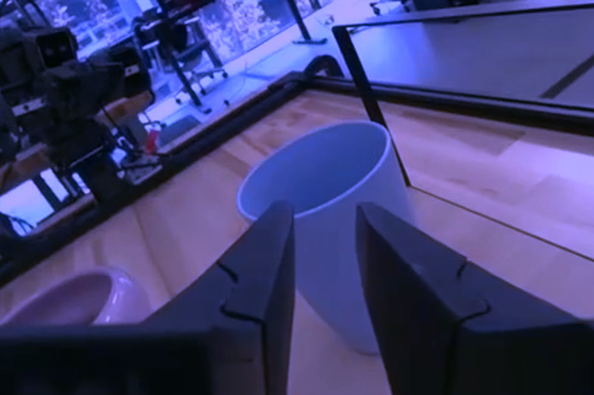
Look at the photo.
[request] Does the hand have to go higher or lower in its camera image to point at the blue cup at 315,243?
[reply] down
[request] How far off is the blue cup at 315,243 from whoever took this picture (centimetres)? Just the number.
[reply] 20.2
